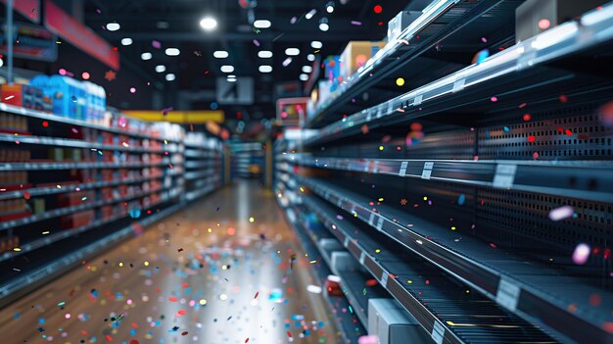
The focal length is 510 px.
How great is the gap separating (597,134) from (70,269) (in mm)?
5158

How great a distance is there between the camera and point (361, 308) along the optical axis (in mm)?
3064

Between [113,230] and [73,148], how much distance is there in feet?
5.88

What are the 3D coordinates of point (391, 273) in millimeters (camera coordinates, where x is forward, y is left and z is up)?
(2461, -412, -496)

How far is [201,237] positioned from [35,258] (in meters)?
2.97

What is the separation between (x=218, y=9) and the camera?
792cm

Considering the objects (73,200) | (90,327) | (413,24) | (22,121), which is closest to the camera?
(413,24)

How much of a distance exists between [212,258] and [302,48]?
270 inches

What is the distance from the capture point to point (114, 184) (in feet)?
24.8

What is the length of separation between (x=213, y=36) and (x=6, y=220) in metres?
5.17

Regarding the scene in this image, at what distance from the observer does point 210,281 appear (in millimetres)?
4820

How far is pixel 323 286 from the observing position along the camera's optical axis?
4.39m

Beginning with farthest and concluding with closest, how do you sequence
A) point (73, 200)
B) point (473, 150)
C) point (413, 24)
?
1. point (73, 200)
2. point (473, 150)
3. point (413, 24)

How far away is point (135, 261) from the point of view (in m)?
6.01

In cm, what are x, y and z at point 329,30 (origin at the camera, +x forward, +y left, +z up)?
(859, -39, 240)

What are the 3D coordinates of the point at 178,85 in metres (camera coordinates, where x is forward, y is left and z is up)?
(15.95, 4.03, 2.72)

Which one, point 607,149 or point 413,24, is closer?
point 607,149

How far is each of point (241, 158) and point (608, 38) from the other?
3646 cm

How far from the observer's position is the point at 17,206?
14.5 ft

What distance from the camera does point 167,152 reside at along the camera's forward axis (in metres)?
11.3

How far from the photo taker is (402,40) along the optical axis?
7.36 feet
